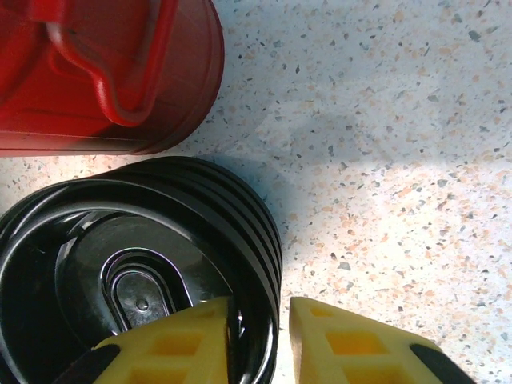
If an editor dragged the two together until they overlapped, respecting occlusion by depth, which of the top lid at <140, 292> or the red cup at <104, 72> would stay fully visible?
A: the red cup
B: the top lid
A
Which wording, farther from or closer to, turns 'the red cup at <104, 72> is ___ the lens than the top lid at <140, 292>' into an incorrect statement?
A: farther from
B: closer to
A
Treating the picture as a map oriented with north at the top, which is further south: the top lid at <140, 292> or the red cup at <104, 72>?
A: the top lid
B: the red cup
A
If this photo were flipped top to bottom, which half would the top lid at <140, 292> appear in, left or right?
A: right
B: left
B
